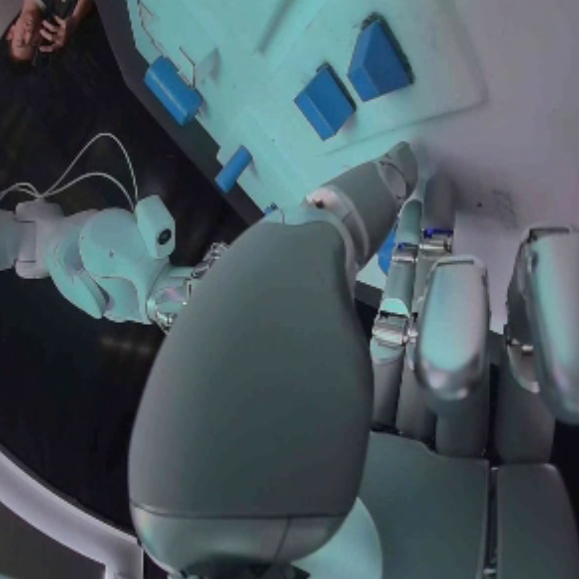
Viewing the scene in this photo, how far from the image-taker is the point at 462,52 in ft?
0.19

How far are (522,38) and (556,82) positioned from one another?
0.01 meters

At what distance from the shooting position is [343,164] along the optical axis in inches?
6.43

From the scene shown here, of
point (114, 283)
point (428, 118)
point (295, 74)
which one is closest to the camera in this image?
point (428, 118)

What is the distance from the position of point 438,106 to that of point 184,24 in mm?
176

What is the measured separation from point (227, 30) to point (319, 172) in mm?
103

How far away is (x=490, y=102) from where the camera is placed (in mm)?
64

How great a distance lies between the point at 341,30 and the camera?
0.08 metres

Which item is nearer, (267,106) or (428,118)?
(428,118)

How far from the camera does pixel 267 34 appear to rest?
11.6cm

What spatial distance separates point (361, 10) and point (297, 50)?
0.04 m

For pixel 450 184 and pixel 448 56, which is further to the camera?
pixel 450 184

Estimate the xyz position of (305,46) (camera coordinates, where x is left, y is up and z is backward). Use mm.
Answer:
(-3, 86, -100)

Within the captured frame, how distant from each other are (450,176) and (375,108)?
0.04 m

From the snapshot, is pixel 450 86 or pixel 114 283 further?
pixel 114 283

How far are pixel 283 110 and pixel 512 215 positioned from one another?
5.72 inches

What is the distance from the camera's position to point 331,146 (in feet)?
0.49

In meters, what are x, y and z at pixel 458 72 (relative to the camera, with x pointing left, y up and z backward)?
(-0.051, 0.056, -0.062)

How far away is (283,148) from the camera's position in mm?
204

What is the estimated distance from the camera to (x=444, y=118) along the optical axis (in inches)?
3.27

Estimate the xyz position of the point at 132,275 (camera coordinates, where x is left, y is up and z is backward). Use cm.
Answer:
(19.1, 1.1, -30.1)

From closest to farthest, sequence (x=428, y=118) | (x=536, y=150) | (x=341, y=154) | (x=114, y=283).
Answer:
(x=536, y=150) < (x=428, y=118) < (x=341, y=154) < (x=114, y=283)

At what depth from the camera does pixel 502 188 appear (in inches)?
3.27
